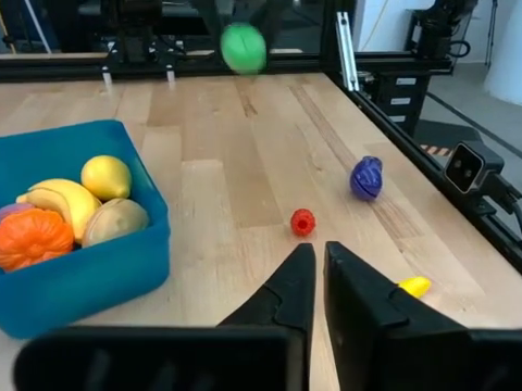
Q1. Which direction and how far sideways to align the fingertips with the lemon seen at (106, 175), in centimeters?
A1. left: 17.4cm

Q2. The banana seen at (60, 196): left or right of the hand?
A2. left

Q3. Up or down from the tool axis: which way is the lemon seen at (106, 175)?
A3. down

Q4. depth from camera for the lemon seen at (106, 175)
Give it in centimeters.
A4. 31.6cm

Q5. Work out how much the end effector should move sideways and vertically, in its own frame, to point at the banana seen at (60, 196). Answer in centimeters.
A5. left: 20.2cm, down: 4.2cm

